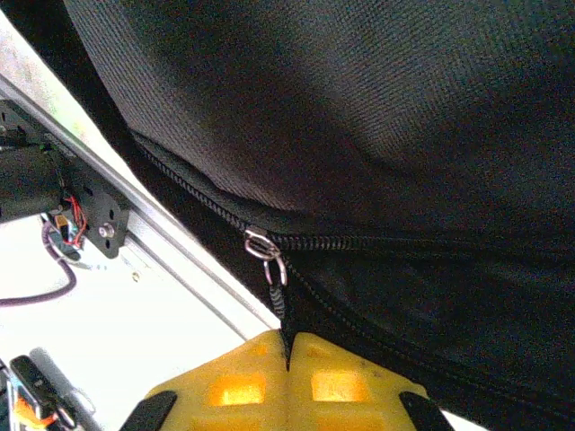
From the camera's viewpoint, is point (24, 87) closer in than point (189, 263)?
no

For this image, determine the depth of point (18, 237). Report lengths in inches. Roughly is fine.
approx. 18 inches

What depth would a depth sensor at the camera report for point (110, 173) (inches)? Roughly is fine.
approx. 12 inches

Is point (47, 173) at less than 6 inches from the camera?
no

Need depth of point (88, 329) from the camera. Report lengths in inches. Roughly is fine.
approx. 17 inches

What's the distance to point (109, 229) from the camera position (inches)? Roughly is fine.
approx. 12 inches

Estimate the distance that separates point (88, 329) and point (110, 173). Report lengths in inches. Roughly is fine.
approx. 9 inches

